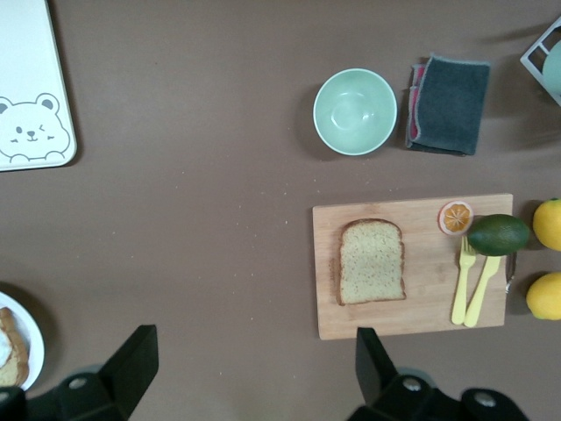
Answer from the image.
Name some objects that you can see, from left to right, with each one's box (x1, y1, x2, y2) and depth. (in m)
white bear tray: [0, 0, 76, 171]; 0.531 m
white plate: [0, 292, 45, 390]; 0.568 m
wooden cutting board: [313, 194, 513, 339]; 0.577 m
mint green bowl: [313, 68, 397, 155]; 0.521 m
bread slice: [337, 218, 406, 305]; 0.559 m
dark green cloth: [407, 55, 490, 155]; 0.519 m
dried orange slice: [438, 200, 473, 235]; 0.554 m
yellow fork: [451, 237, 476, 325]; 0.562 m
yellow fork: [465, 256, 501, 327]; 0.572 m
green avocado: [467, 214, 530, 256]; 0.508 m

